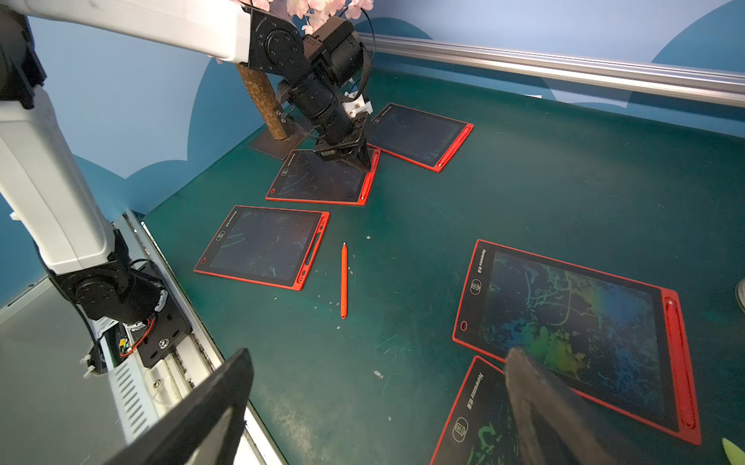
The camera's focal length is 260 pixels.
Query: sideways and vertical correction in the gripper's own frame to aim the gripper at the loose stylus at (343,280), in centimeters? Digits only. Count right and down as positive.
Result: [-4.8, 17.5]
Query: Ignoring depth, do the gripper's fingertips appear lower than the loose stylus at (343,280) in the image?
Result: yes
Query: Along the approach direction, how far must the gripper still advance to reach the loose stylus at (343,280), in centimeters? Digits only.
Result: 26.0
